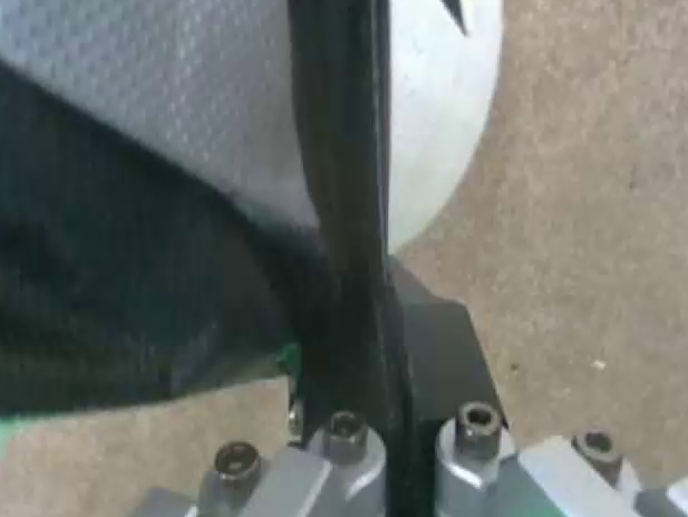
[request] Depth reading at the spot at <535, 243>? Use a full sentence.
[reply] In camera coordinates, the spot at <535, 243> has a depth of 41.4 centimetres.
[request] In this image, which is closer: the spot at <30, 488> or the spot at <532, 374>? Use a full sentence.
[reply] Depth-wise, of the spot at <30, 488> and the spot at <532, 374>, the nearer is the spot at <532, 374>.
[request] The spot at <655, 328> and the spot at <463, 213>: which of them is farther from the lens? Use a full sentence.
[reply] Between the spot at <463, 213> and the spot at <655, 328>, the one that lies farther from the camera is the spot at <463, 213>.
[request] Roughly how far is the spot at <655, 328> from the spot at <532, 374> in the actual scene? Use a full sentence.
[reply] The straight-line distance between the spot at <655, 328> and the spot at <532, 374> is 8.3 centimetres.
[request] What's the range from the camera to the spot at <541, 373>? Use a full sentence.
[reply] Seen from the camera, the spot at <541, 373> lies at a depth of 38.9 centimetres.
[request] Along the viewing direction, how far away is the spot at <628, 270>? Use a full sentence.
[reply] The spot at <628, 270> appears at a camera distance of 38.6 centimetres.
[request] How far is the spot at <541, 373> from the spot at <30, 488>? Use a full sentence.
[reply] Measured in 3D, the distance from the spot at <541, 373> to the spot at <30, 488> is 47.3 centimetres.
[request] The spot at <463, 213> to the spot at <628, 270>, how far? Use a full sentence.
[reply] The spot at <628, 270> lies at a distance from the spot at <463, 213> of about 12.3 centimetres.
